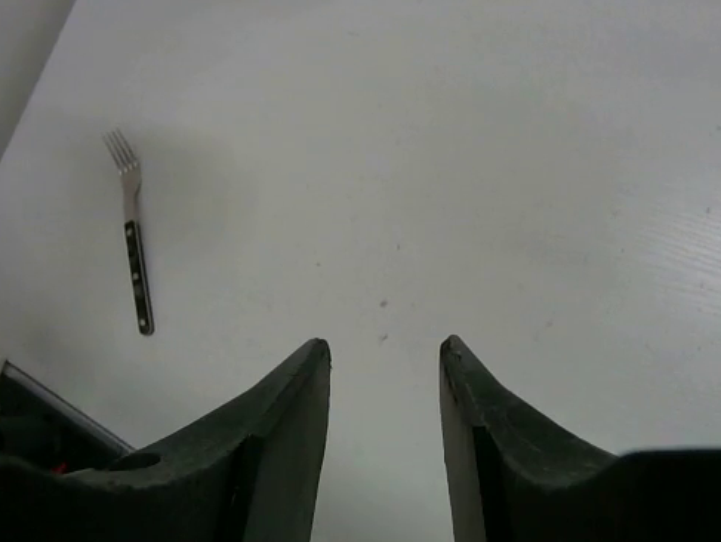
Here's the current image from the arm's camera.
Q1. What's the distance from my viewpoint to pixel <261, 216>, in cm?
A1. 53 centimetres

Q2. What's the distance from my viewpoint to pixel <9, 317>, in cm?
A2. 65 centimetres

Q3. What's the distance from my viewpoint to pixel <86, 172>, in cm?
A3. 64 centimetres

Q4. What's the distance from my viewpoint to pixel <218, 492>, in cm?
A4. 7 centimetres

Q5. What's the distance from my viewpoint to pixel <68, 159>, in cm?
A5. 66 centimetres

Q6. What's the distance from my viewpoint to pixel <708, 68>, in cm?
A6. 39 centimetres

